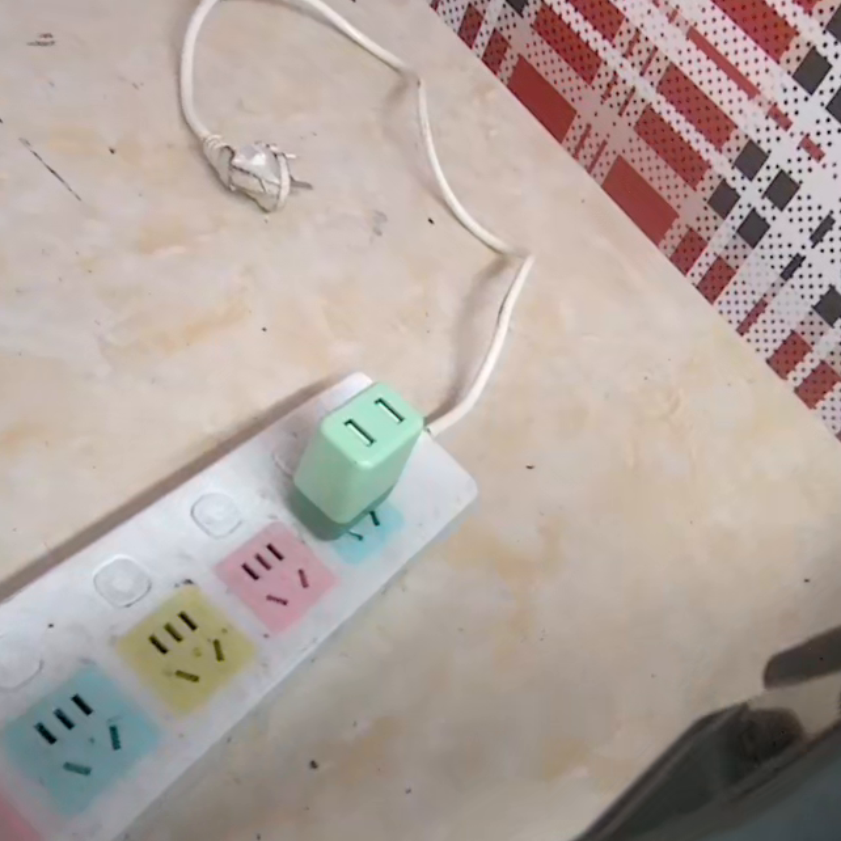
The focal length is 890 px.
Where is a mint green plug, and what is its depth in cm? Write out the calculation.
Location: (355, 459)
Edges: (311, 505), (405, 402)
Size in the image = √((405 - 311)² + (505 - 402)²) = 139 px
Actual size ≈ 5.0 cm
Depth = focal length · actual size / size in the image = 890 · 5.0 / 139 = 32.0 cm
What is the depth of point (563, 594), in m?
0.426
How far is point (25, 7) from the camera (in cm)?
47.7
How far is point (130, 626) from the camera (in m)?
0.294
